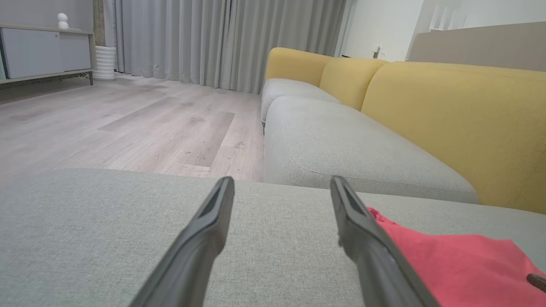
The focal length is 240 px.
Note to self: check how much farther the spot at x=104, y=74 is from the camera than the spot at x=470, y=8. Report lengths in metres. Number only.
1.21
Distance from camera: which is greater, the yellow upholstered sofa backrest @ x=460, y=119 or the pale wooden plank floor @ x=111, y=124?
pale wooden plank floor
Between the spot at x=290, y=84 and the spot at x=413, y=242, which is nearer the lens?
spot at x=413, y=242
How far does the camera sit from the spot at x=47, y=107 in metres? Number only.
1.65
Which one is deeper in the image, the spot at x=127, y=245 or the spot at x=41, y=51?
spot at x=41, y=51
Taking depth into account, what's the distance between the pale wooden plank floor @ x=111, y=124 and the spot at x=104, y=74 in metres? Number only.
1.59
If I drew a straight line from the yellow upholstered sofa backrest @ x=460, y=119 to the spot at x=470, y=8, how long would it be in metres? Number only.
1.26
